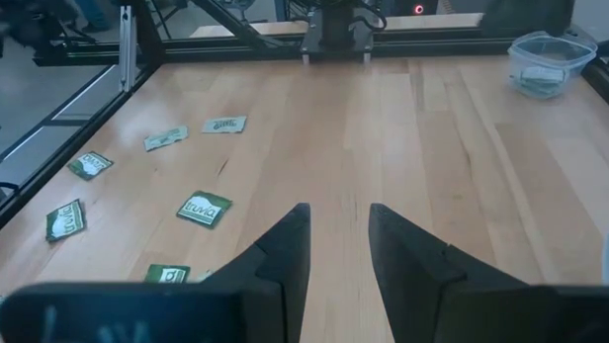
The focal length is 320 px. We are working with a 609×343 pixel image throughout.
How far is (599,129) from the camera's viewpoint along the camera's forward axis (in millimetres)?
378

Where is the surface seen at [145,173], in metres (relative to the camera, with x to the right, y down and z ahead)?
(-0.203, 0.003, 0.410)

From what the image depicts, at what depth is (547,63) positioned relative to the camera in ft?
1.34

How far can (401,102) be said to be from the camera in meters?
0.46

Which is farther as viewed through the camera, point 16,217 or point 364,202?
point 16,217

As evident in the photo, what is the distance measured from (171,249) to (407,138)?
0.986ft

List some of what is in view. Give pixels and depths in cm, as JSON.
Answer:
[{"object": "cup", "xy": [551, 62], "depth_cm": 40.7}]

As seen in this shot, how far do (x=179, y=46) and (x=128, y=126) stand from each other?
254mm

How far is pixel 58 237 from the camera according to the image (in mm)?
342

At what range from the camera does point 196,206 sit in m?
0.36

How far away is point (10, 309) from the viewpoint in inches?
1.35

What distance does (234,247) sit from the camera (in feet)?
1.03

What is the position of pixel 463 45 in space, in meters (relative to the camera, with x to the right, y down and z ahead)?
(0.268, -0.212, 0.539)

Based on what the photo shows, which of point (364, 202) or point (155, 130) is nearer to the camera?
point (364, 202)

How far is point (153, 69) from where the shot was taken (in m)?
0.64

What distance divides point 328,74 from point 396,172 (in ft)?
0.83

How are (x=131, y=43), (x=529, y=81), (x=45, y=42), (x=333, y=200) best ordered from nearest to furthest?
1. (x=333, y=200)
2. (x=529, y=81)
3. (x=131, y=43)
4. (x=45, y=42)

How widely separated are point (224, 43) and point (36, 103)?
2824mm
